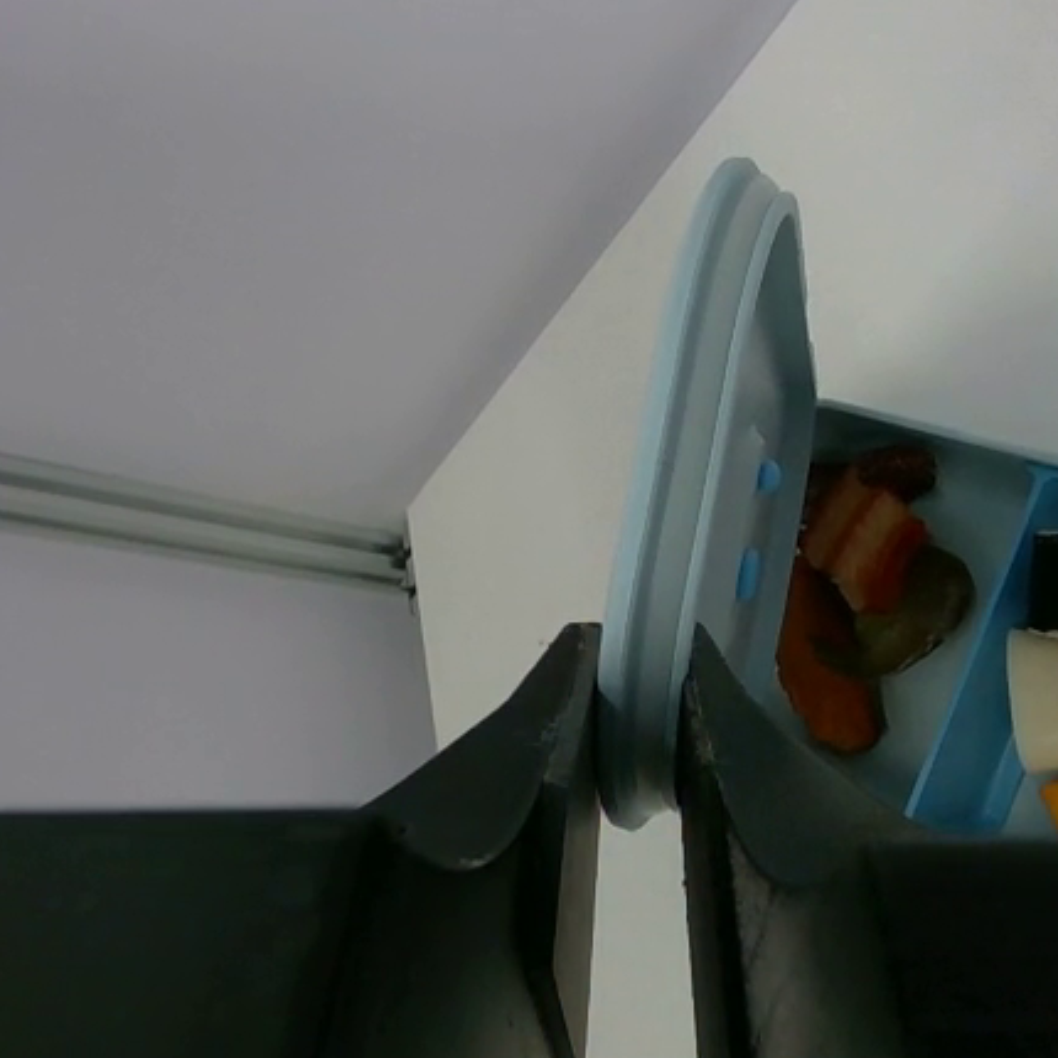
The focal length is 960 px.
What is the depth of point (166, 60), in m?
0.37
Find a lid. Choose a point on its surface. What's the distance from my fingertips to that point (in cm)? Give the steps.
Where the fingertips would meet: pixel (636, 649), depth ≈ 14.9 cm
Lid: pixel (707, 537), depth ≈ 12.0 cm
Forward = object depth - fingertip depth = 12.0 - 14.9 = -2.9 cm
Right of the fingertips ≈ 0.9 cm
Down from the fingertips ≈ -1.8 cm
Total distance = √(forward² + right² + down²) = √((-2.9)² + 0.9² + (-1.8)²) = 3.5 cm
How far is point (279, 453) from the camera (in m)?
0.56
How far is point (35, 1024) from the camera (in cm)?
3.1
